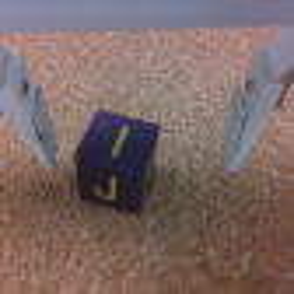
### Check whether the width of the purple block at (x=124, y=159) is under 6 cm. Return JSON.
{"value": true}

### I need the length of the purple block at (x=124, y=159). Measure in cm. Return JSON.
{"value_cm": 4.4}

